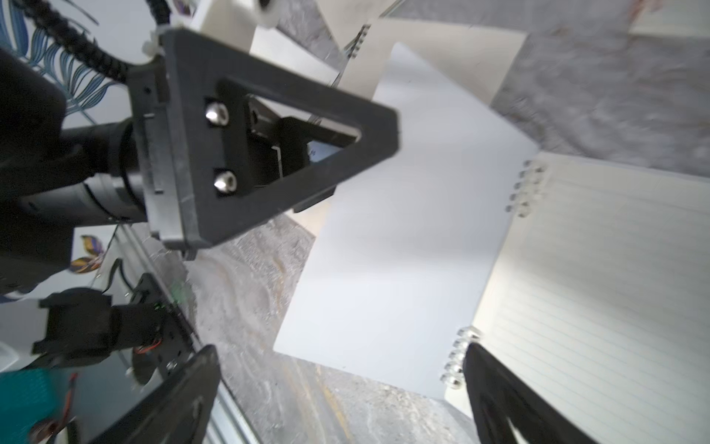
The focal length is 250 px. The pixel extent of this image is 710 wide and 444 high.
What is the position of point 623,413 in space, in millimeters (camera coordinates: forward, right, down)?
(163, 184, 120)

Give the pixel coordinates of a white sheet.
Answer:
[403,250]

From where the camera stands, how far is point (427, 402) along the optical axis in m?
0.22

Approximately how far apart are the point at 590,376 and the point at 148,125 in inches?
11.47

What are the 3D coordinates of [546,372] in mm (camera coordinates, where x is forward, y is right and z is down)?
(185, 151, 107)

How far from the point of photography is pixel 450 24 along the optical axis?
0.910 ft

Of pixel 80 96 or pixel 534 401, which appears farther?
pixel 80 96

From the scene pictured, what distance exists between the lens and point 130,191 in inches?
5.39

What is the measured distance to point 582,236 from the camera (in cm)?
19.1

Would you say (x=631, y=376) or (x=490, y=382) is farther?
(x=631, y=376)

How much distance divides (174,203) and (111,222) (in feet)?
0.36

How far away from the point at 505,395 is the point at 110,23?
0.73 metres

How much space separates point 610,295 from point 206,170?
26.4 cm

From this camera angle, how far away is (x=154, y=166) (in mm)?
90

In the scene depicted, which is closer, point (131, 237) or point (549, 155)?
point (549, 155)

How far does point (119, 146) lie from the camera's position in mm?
129

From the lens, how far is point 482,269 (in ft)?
0.68

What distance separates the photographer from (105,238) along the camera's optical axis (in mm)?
584
